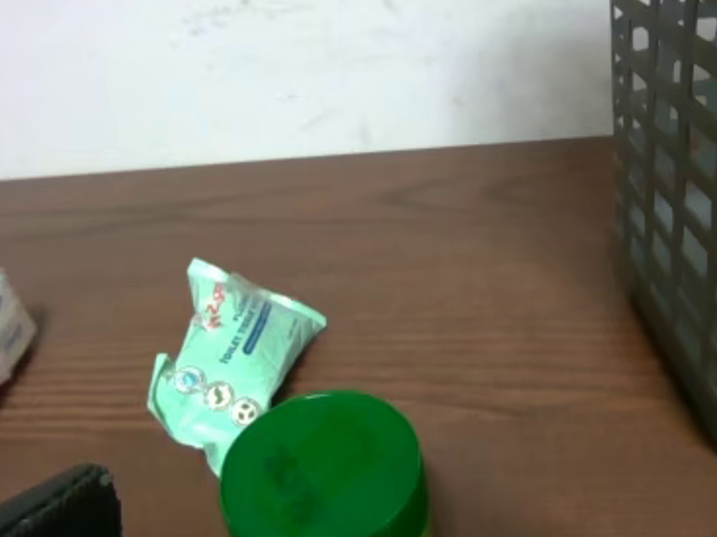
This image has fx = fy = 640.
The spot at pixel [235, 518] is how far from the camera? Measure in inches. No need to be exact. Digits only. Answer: 8
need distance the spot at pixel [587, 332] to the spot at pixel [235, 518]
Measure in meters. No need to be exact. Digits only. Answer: 0.24
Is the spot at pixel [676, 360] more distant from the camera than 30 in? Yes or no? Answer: No
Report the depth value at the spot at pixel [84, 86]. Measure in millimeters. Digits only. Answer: 615
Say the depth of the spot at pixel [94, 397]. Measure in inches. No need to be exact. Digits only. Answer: 15
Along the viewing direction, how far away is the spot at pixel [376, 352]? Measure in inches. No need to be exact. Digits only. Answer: 15
